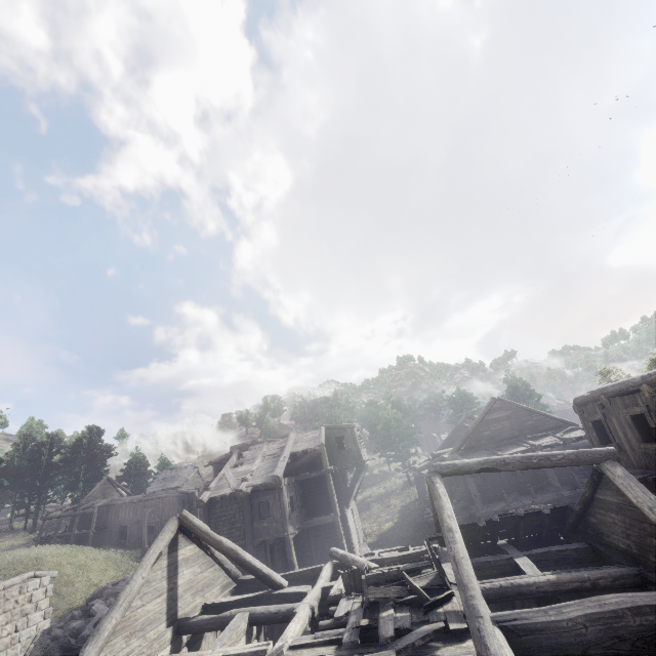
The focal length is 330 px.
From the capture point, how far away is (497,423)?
2312 cm

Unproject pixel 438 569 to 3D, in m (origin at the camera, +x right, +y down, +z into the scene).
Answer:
(3.02, 6.61, 8.98)

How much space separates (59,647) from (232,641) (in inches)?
661

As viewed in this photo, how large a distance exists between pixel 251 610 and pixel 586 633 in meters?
8.99

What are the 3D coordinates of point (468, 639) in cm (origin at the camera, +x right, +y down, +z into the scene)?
(298, 659, 695)

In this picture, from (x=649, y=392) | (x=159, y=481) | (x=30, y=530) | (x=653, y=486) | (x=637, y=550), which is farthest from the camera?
(x=30, y=530)

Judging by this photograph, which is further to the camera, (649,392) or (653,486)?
(653,486)

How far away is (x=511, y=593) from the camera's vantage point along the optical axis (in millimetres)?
8766

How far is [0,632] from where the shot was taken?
1308 centimetres

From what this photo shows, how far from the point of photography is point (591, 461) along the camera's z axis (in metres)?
9.41

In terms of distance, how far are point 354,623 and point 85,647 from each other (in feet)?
21.6

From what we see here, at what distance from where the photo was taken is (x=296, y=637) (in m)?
8.21

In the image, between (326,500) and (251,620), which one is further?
(326,500)

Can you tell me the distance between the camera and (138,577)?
31.7ft

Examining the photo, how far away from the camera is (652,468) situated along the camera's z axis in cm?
1097

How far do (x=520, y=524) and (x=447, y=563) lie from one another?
313cm

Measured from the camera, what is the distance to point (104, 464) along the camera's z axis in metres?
60.3

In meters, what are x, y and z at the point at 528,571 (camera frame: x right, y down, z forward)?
(5.78, 7.02, 9.45)

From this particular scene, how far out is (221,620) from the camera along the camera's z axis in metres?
10.4

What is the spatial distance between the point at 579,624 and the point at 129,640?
1123cm

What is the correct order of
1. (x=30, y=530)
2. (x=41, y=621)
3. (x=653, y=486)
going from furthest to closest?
(x=30, y=530)
(x=41, y=621)
(x=653, y=486)

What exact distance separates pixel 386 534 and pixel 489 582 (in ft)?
61.1

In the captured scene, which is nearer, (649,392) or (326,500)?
(649,392)
